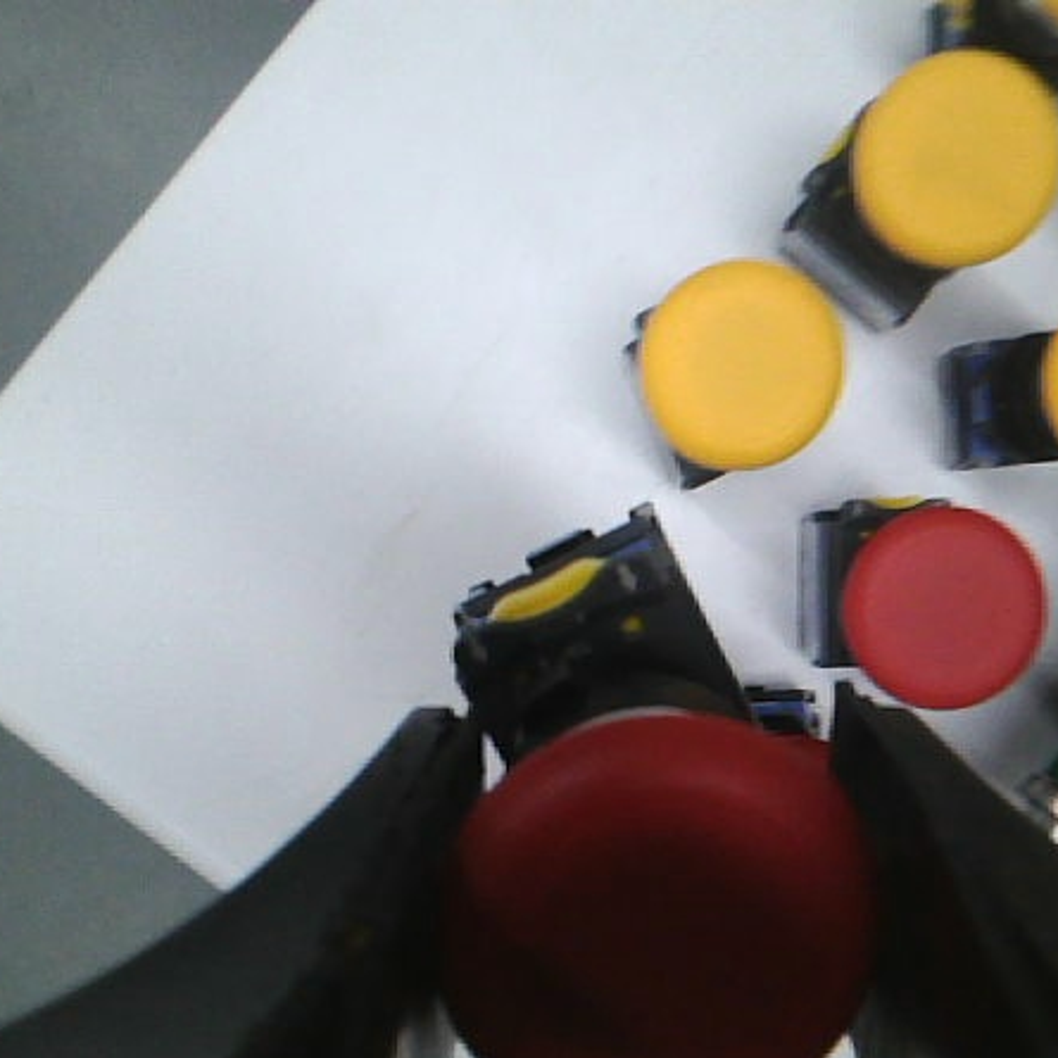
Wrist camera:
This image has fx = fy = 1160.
> If arms enter from the left and right edges of the photo and the nearer arm always does the grasp, should the left arm take the red button near <942, 616>?
[A] no
[B] yes
[A] no
> In a 1x2 grid whose cells are indexed by decreasing x, which cell contains the yellow button near <959, 155>, column 0 or column 1?
[A] column 1
[B] column 0
[B] column 0
> If a curtain were drawn across the photo starting from the right edge, would the red button near <942, 616> be hidden before the centre is?
[A] no
[B] yes
[B] yes
> After mirroring the image left-to-right, which would appear higher, the yellow button near <959, 155> or the red button near <942, 616>?
[A] the red button
[B] the yellow button
[B] the yellow button
